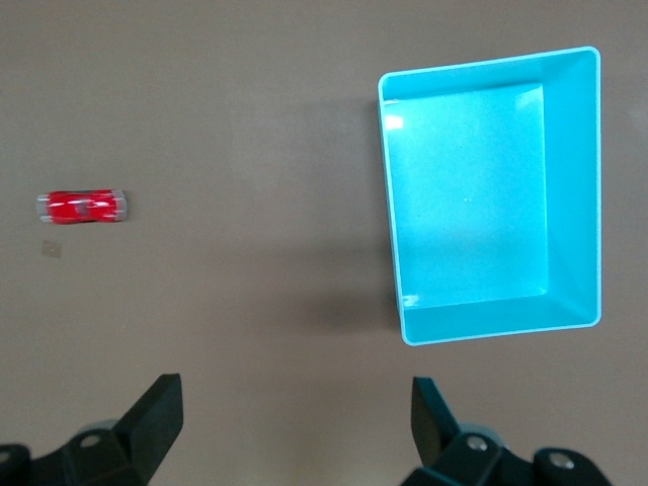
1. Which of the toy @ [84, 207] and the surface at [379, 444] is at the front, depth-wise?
the toy @ [84, 207]
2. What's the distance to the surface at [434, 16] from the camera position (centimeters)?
~50.7 cm
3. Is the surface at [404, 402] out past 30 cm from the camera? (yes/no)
yes
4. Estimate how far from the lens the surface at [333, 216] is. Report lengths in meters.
~0.555 m
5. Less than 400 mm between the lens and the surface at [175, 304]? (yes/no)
no
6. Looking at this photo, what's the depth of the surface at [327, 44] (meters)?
~0.515 m
